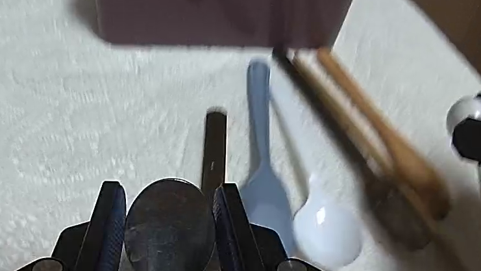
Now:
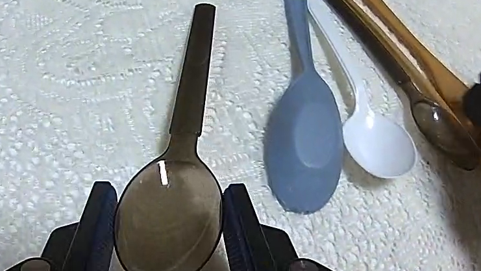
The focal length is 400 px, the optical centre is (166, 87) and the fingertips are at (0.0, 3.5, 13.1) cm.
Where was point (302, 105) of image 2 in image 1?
[256, 202]
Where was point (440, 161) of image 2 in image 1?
[391, 243]
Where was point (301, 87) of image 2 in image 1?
[256, 184]
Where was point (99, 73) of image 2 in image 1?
[69, 172]
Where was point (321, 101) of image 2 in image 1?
[273, 200]
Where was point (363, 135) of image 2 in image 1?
[315, 223]
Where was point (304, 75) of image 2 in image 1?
[260, 169]
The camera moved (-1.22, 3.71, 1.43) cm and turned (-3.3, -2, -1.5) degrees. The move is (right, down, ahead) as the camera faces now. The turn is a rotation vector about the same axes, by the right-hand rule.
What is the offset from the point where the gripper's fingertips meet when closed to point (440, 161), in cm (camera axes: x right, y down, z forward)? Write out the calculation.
In image 1: (391, 243)
Lens distortion: too large to triangulate
Depth by eye: about 16.3 cm
Right of the camera: about 13.7 cm
Down from the camera: about 3.7 cm
From the fingertips = (right, down, depth) - fingertips = (13.7, 3.7, 16.3) - (0.0, 3.5, 13.1) = (13.7, 0.2, 3.2) cm
Between the fingers? no
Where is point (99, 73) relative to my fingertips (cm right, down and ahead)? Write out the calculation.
In image 1: (69, 172)
Lens distortion: small
With the camera's turn undone = (69, 172) rotated by (3.3, 2, 1.5) degrees = (83, 145)
Parallax in y = 145 - 73 = 72 px
Pixels from centre = 145 - 87 = 58 px
Depth = (focal length * move down - pixels from centre * move ahead) / parallax = (400 * 3.71 - 58 * 1.43) / 72 = (1484 - 82.94) / 72 = 1401.06 / 72 = 19.5 cm
Right of the camera = (x - centre x) * depth / focal length = (99 - 166) * 19.5 / 400 = -3.3 cm
Down from the camera = (y - centre y) * depth / focal length = (73 - 87) * 19.5 / 400 = -0.7 cm
From the fingertips = (right, down, depth) - fingertips = (-3.3, -0.7, 19.5) - (0.0, 3.5, 13.1) = (-3.3, -4.2, 6.4) cm
Between the fingers? no
